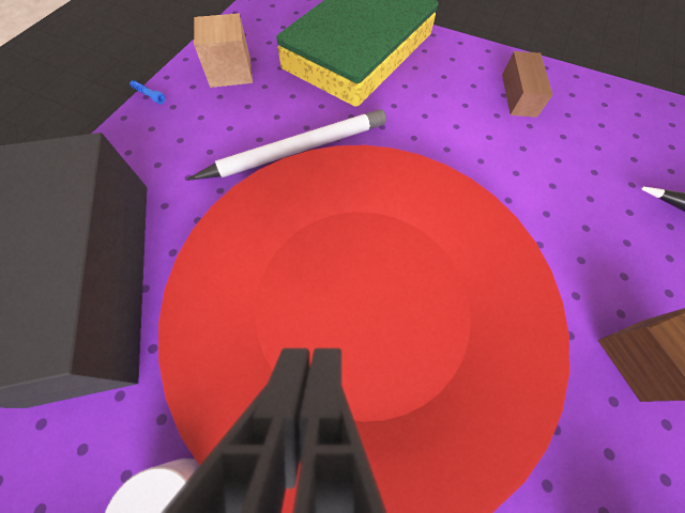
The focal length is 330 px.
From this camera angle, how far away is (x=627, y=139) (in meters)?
0.220

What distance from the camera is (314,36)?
22.1cm

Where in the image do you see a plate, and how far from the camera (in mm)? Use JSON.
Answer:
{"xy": [397, 313], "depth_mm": 160}

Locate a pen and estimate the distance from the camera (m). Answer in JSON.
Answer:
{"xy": [291, 145], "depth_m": 0.199}

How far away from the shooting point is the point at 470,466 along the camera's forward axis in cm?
12.7

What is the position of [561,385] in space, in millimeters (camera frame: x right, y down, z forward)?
(93, 55, 138)

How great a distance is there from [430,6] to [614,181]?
0.176 m

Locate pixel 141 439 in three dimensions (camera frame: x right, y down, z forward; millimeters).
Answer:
(-85, 78, 138)

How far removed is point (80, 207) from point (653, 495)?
10.43 inches

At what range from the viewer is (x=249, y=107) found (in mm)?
225

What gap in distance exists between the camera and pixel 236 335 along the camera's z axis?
0.150 m

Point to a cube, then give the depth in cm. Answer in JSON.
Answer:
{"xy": [223, 49], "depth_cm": 21.1}

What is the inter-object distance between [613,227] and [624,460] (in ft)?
0.398

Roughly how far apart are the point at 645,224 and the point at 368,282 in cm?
16.9

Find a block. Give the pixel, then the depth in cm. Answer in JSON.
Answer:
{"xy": [69, 269], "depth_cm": 12.5}

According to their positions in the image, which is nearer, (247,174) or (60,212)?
(60,212)

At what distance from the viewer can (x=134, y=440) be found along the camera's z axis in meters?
0.138

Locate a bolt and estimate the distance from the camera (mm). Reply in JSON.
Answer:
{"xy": [147, 91], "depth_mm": 221}

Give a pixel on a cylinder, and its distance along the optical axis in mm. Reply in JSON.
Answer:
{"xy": [152, 487], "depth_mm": 111}

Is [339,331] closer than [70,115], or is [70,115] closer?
[339,331]

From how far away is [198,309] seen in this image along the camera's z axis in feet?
0.496

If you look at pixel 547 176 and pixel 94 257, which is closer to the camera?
pixel 94 257

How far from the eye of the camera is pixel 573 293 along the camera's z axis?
0.563 feet
